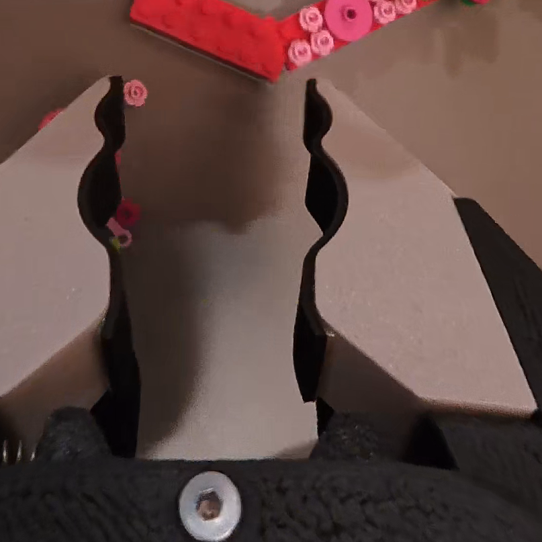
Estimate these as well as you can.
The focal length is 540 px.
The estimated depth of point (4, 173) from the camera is 4 in.
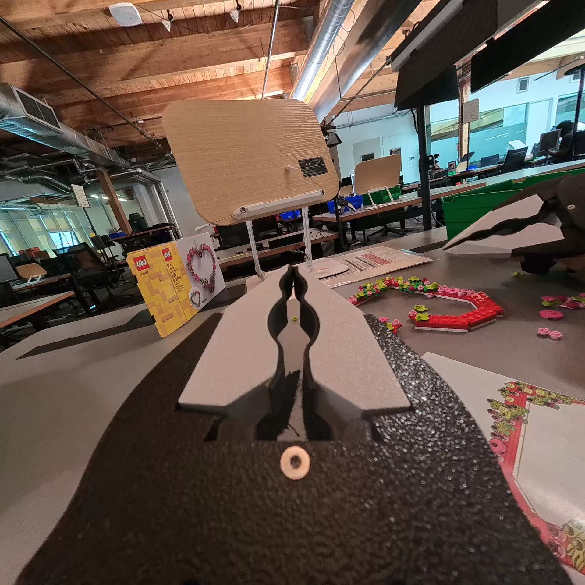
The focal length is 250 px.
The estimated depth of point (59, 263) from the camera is 154 in.
